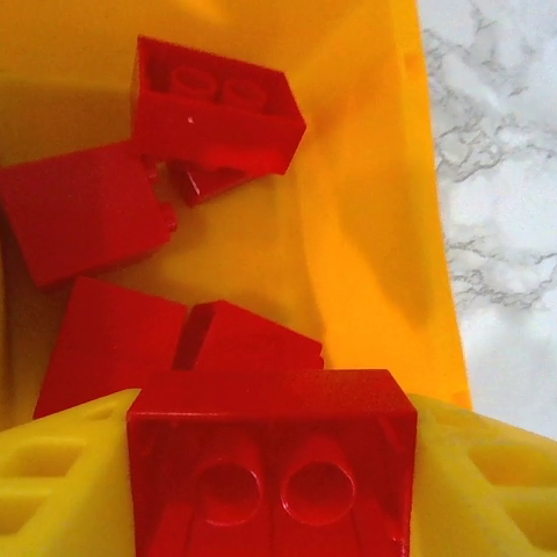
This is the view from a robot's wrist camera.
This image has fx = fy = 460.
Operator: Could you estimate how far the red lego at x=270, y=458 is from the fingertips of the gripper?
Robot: 0.021 m
